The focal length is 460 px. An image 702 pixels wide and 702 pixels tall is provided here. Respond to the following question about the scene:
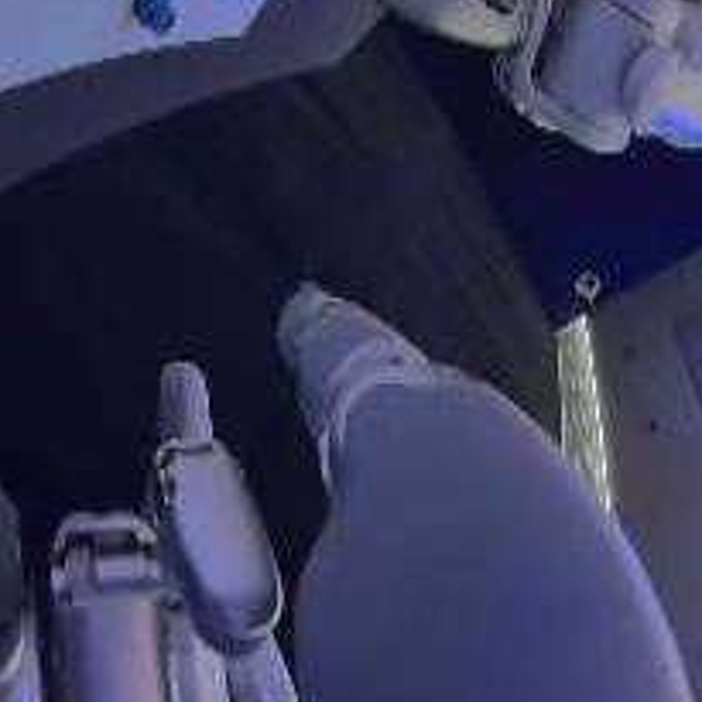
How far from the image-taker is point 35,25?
18.0 cm

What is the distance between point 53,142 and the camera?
0.29 meters

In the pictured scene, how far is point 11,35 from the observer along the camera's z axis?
0.558ft

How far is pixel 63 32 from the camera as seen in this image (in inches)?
7.95

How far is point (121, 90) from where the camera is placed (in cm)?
32.7

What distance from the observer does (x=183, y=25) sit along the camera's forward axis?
30.1 centimetres
